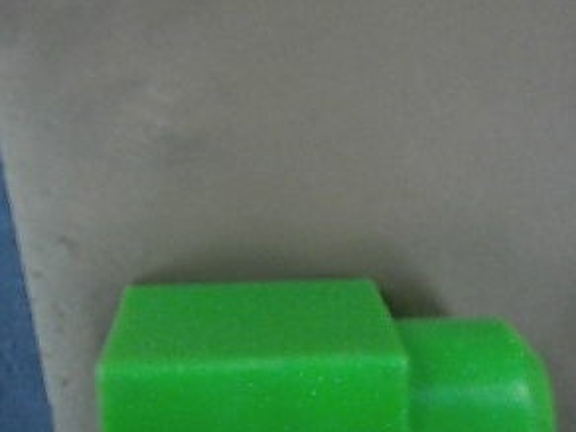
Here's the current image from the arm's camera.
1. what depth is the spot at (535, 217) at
14.1 centimeters
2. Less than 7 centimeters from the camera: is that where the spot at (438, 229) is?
no
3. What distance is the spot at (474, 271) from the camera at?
14.3 centimeters
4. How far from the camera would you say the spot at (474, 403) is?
11.5 centimeters
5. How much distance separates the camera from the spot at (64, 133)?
13.5 centimeters
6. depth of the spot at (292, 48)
13.3 centimeters
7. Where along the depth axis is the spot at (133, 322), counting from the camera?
11.5 centimeters
